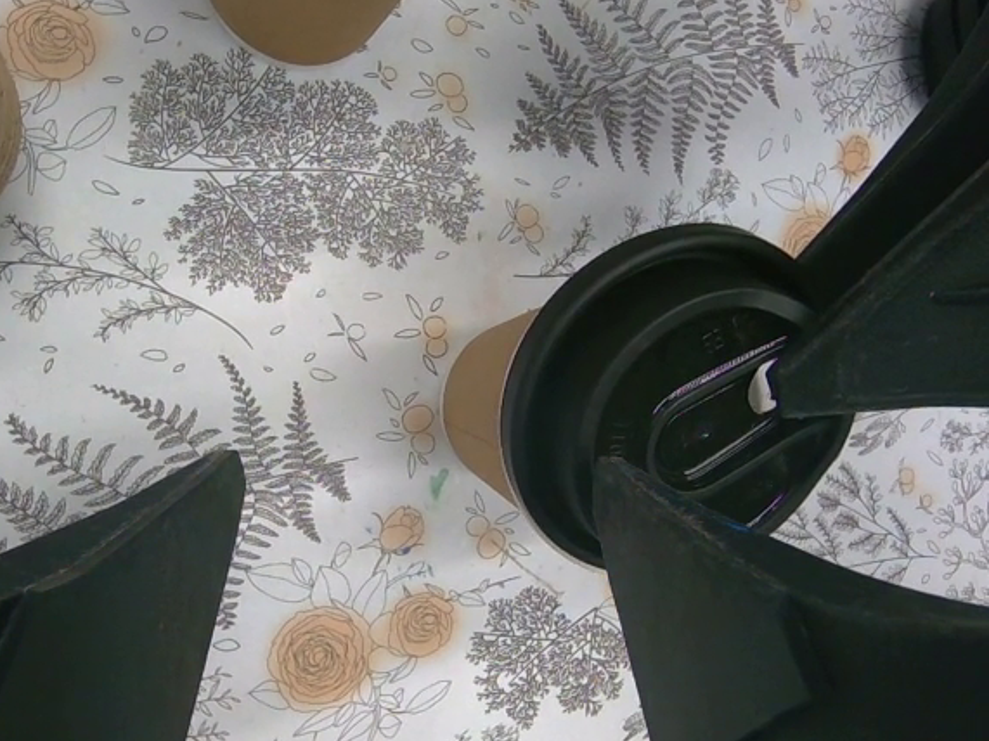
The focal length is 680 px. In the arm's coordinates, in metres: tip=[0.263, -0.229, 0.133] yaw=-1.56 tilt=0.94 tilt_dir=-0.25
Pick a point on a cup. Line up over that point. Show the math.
Cup: pixel (302, 16)
Spot straight below the gripper: (318, 441)
Gap right in the picture ≈ -0.017 m
Gap up in the picture ≈ 0.128 m
Picture right, in the arm's axes = (cos(yaw), sin(yaw)) = (cos(-1.56), sin(-1.56)) = (0.011, -1.000)
Picture up, in the arm's axes = (-sin(yaw), cos(yaw)) = (1.000, 0.011)
Move = gap right · picture right + gap up · picture up = -0.017 · (0.011, -1.000) + 0.128 · (1.000, 0.011) = (0.128, 0.018) m
Goal = tip + move = (0.263, -0.229) + (0.128, 0.018) = (0.391, -0.211) m
Distance to move = √(0.128² + 0.018²) = 0.129 m
Already lined up (within 0.02 m)? 0.129 ≥ 0.02, so no
